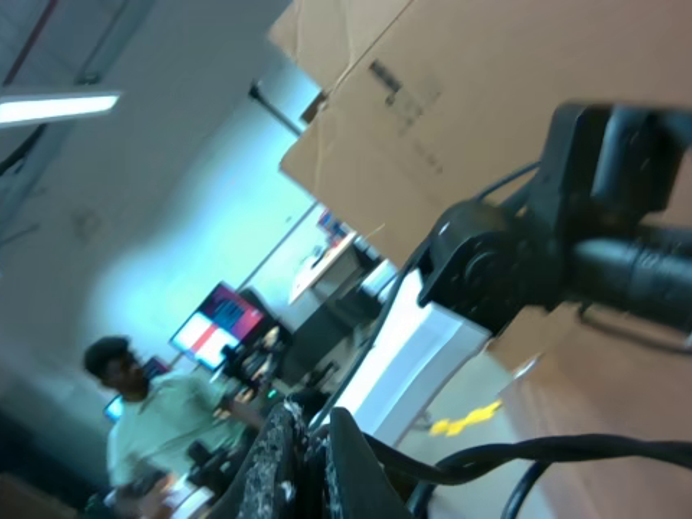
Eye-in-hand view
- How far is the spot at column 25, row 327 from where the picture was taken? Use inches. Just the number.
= 155.4
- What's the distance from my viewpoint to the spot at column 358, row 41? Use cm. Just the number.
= 80.8
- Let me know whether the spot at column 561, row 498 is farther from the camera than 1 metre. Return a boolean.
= false
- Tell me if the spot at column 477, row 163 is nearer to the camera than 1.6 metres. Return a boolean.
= true
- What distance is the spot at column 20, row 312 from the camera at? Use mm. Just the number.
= 3908
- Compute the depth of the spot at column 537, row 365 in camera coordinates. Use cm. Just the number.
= 99.4
